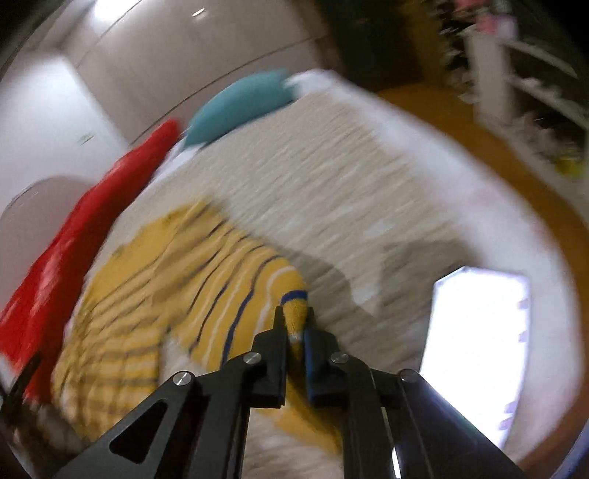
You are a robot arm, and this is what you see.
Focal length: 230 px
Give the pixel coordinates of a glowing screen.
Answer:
(x=475, y=346)
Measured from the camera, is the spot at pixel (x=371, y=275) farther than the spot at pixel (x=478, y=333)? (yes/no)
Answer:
yes
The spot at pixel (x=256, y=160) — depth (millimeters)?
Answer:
around 400 millimetres
